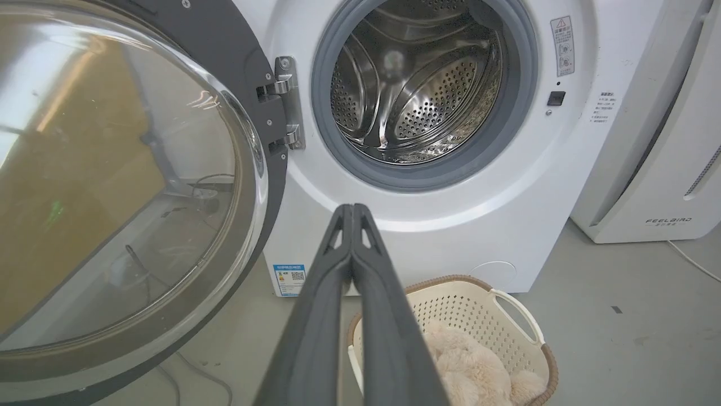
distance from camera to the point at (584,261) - 75.1cm
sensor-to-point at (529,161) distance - 47.0cm
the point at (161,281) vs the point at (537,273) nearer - the point at (161,281)
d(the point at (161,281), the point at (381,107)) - 66.7cm
